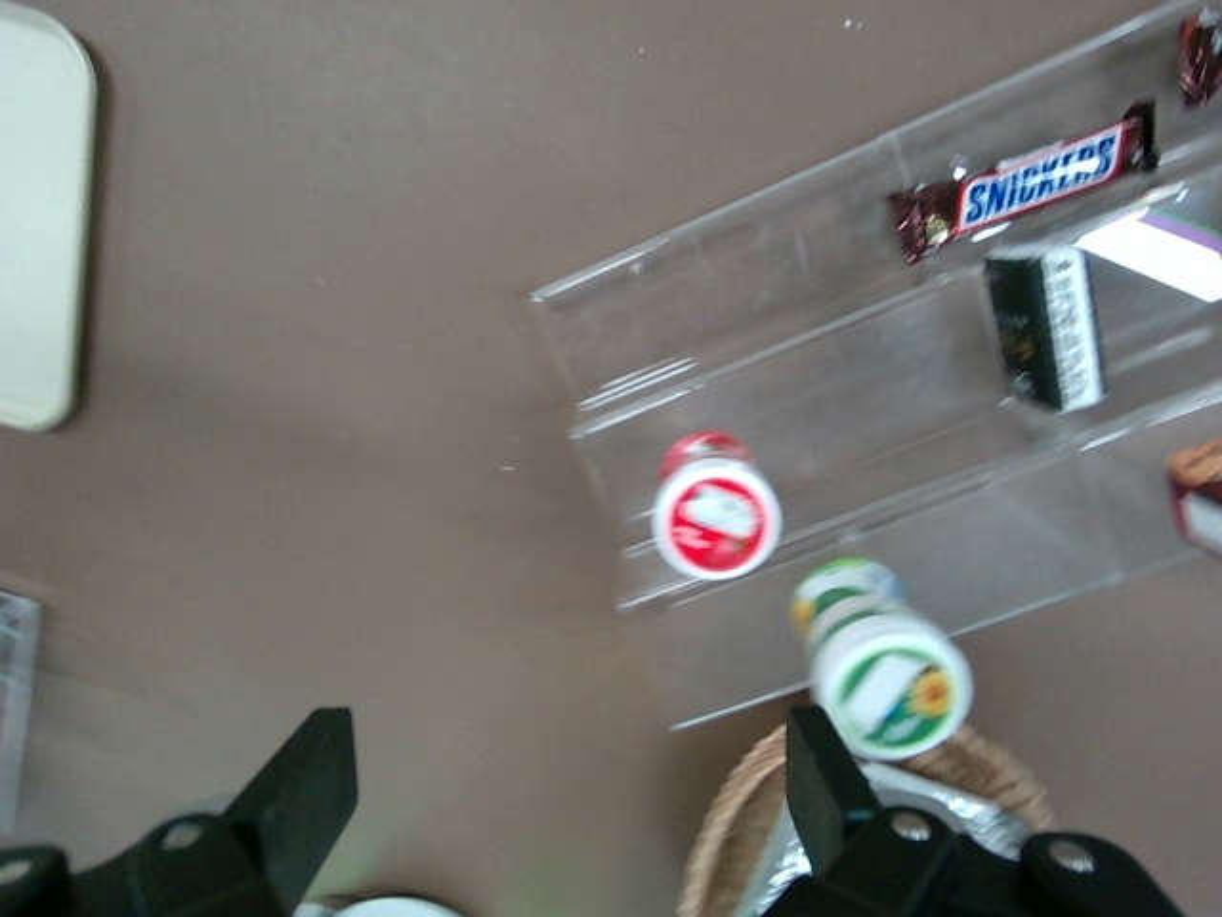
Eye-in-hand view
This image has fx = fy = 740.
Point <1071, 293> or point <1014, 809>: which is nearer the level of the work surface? Point <1014, 809> is lower.
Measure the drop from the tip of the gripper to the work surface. The drop is 35.3 cm.
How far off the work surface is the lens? The camera is at 48.9 cm.
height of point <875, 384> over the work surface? It's 8.7 cm up.
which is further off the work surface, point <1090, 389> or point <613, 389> Point <1090, 389> is higher.
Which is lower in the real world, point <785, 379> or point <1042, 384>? It's point <785, 379>.
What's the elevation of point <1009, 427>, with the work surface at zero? It's 10.1 cm up.
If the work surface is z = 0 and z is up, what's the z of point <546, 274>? It's 0.0 cm up.
